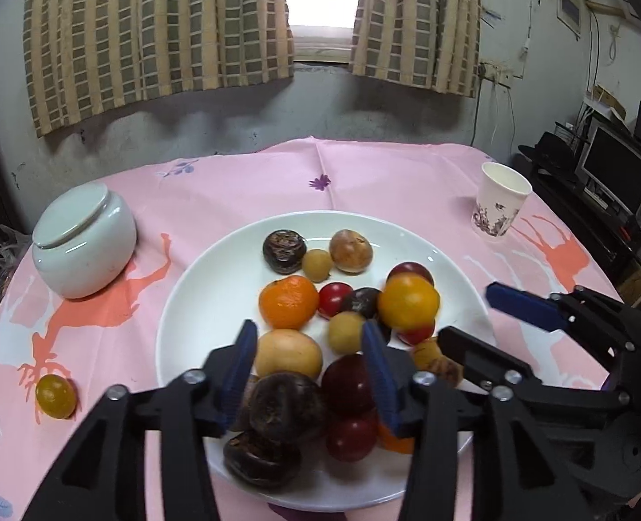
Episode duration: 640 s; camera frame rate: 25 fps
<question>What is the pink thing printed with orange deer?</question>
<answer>It is a tablecloth.</answer>
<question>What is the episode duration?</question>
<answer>640 s</answer>
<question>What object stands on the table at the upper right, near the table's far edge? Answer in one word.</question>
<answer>Cup</answer>
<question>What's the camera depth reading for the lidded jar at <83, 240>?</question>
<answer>7.3 inches</answer>
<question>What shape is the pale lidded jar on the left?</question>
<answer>The jar is rounded, with a flattened lid on top.</answer>
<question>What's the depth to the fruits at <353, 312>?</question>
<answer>7.2 inches</answer>
